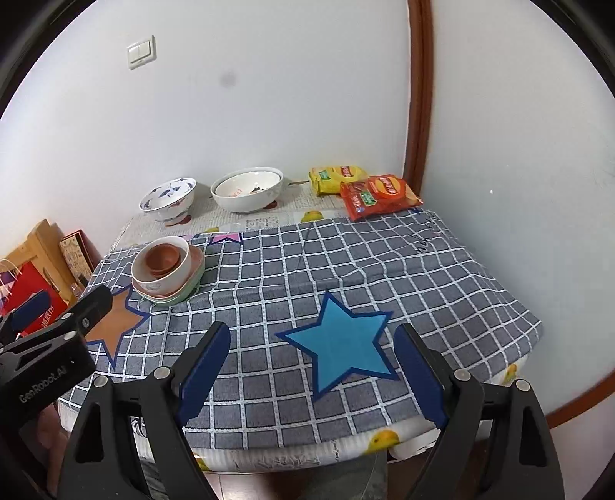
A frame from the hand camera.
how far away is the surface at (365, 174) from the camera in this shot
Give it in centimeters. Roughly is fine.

64 centimeters

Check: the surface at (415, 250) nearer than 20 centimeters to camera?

No

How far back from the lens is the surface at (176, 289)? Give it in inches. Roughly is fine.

14 inches

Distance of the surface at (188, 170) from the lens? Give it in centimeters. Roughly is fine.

62 centimeters

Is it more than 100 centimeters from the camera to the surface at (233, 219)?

No

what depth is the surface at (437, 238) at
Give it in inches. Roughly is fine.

18 inches

